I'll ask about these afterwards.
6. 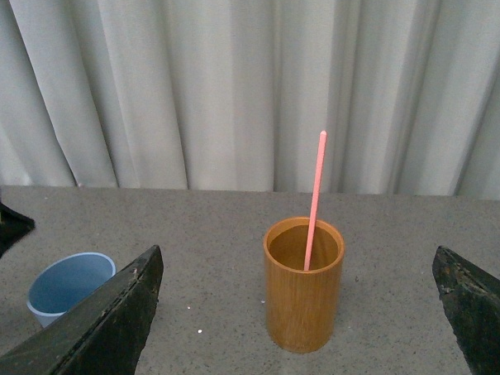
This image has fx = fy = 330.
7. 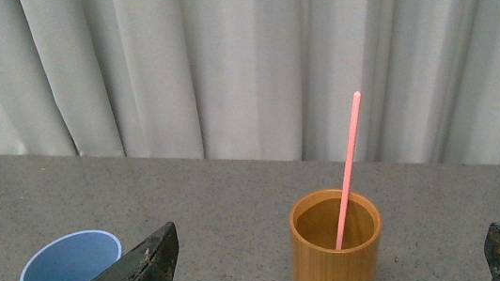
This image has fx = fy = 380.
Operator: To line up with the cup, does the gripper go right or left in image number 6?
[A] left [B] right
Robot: A
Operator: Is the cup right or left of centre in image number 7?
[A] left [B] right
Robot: B
